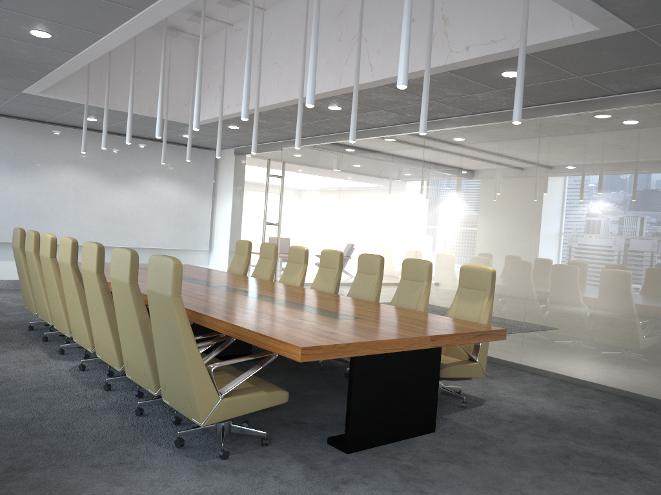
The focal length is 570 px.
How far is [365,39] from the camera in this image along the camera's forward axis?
22.9ft

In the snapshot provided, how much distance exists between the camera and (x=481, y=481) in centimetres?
397

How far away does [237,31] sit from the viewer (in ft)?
31.0

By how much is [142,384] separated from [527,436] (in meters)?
3.30

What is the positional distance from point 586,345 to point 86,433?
5.60m

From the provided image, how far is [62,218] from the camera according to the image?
12.1 meters

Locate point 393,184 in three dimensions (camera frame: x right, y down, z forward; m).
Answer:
(1.05, -1.05, 9.57)

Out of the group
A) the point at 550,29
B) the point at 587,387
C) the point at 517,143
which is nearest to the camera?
the point at 550,29

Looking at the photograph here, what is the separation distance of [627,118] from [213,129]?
7.39 metres

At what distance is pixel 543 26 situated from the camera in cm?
515

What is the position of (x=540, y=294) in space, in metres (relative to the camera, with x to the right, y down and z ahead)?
(2.73, 0.62, 7.43)

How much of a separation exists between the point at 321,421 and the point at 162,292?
6.39 ft

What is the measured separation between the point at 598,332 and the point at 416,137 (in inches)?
161

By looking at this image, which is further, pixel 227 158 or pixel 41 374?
pixel 227 158

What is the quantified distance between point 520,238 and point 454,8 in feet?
10.5

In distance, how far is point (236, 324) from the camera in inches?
172

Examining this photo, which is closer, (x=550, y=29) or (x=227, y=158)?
(x=550, y=29)

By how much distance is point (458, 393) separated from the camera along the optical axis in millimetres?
6052

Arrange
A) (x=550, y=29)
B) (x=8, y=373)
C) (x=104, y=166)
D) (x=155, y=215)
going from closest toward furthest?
(x=550, y=29) < (x=8, y=373) < (x=104, y=166) < (x=155, y=215)

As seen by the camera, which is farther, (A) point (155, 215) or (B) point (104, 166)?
(A) point (155, 215)

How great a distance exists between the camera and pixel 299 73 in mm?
8045

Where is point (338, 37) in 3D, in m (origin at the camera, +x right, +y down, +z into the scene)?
(0.10, -2.72, 7.40)

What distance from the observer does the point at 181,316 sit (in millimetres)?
3815
